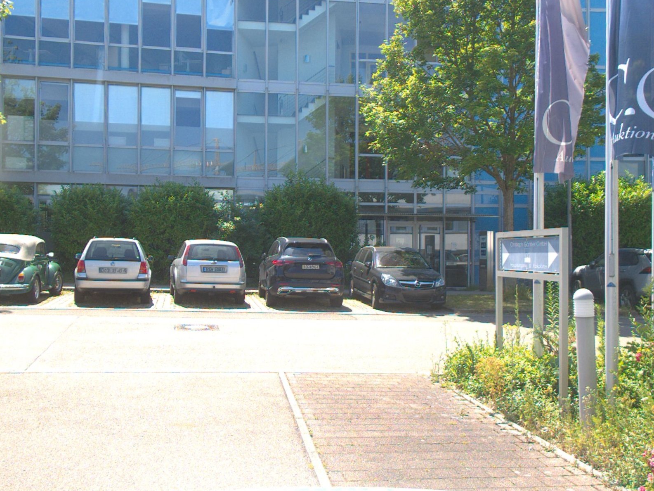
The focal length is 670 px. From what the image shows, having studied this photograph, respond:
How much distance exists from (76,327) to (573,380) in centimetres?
851

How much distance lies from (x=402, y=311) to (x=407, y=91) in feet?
23.1

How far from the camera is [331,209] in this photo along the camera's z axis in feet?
72.3

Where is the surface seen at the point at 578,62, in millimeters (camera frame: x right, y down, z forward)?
(2877, -1995, 7683)

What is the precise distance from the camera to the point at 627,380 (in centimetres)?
634

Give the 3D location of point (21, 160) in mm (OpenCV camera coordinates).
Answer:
(-11017, -2940, 23720)

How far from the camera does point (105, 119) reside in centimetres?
2445

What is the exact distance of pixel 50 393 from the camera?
258 inches

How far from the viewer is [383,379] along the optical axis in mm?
7868

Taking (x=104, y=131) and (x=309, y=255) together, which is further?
(x=104, y=131)

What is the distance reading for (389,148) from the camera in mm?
20401

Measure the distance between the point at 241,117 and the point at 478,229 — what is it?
10442 millimetres

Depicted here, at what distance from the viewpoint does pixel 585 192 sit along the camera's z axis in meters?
23.5

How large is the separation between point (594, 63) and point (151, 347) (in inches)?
274

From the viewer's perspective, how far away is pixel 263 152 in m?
29.3

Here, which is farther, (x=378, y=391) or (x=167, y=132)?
(x=167, y=132)

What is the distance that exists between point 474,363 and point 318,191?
1513 centimetres

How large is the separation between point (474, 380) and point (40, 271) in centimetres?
1127

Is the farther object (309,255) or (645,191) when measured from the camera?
(645,191)

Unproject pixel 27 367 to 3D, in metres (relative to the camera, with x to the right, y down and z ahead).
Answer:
(-3.60, 1.39, 7.93)

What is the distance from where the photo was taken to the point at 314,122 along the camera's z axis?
27830mm

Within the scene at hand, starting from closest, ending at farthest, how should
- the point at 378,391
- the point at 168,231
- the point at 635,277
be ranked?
the point at 378,391
the point at 635,277
the point at 168,231

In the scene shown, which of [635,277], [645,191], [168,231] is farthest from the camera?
[645,191]
